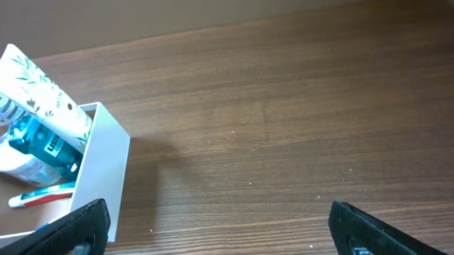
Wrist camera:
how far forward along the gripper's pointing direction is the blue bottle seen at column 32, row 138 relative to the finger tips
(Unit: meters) That'd be 0.192 meters.
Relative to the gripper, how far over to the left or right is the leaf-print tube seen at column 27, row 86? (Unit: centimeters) Probably 22.8 centimeters to the left.
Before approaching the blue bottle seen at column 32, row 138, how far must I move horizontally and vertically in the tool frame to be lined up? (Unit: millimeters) Move the gripper 254 millimeters to the left and 67 millimeters down.
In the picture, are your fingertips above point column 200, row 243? Yes.
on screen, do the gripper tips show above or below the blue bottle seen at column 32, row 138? In the photo, the gripper tips are below the blue bottle seen at column 32, row 138.
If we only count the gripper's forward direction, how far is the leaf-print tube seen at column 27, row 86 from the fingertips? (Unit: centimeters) Around 18.4 centimeters to go.
